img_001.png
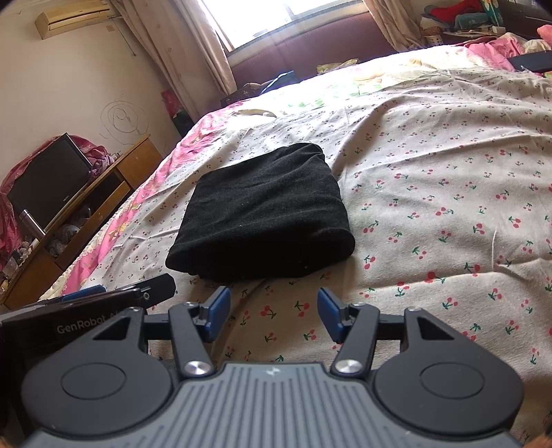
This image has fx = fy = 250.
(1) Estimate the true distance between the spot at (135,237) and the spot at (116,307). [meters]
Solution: 0.439 m
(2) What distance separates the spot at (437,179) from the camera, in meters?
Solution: 0.245 m
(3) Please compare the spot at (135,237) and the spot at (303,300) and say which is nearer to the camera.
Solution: the spot at (303,300)
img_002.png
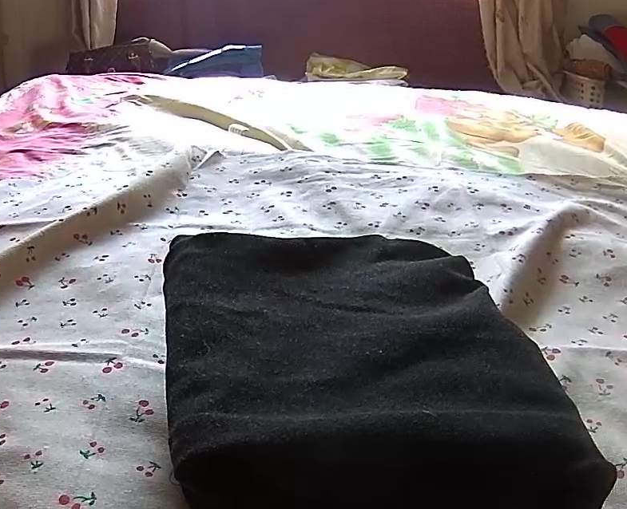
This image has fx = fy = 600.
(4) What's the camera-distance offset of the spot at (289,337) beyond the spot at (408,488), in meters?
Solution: 0.068 m
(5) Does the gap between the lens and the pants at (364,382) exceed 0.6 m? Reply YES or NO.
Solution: NO
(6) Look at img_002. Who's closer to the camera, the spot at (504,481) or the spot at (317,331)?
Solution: the spot at (504,481)
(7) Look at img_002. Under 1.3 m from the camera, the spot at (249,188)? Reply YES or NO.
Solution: YES
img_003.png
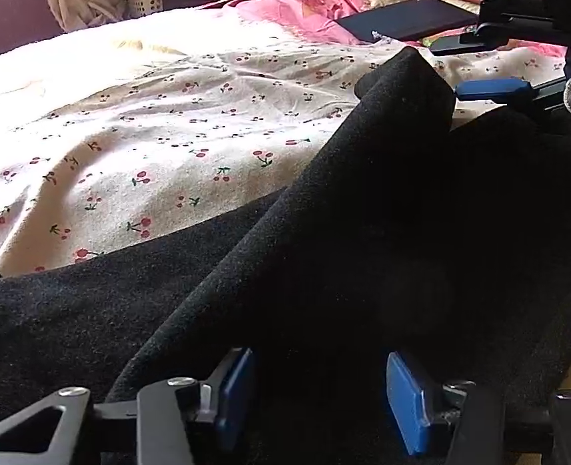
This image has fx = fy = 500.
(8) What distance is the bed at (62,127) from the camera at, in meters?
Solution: 0.433 m
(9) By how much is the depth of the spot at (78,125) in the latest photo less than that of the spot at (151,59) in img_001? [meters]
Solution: 1.626 m
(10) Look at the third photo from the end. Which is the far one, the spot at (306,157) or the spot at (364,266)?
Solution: the spot at (306,157)
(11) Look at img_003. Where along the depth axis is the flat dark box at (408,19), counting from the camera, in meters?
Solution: 0.761 m
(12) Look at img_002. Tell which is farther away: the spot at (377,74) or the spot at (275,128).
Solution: the spot at (377,74)
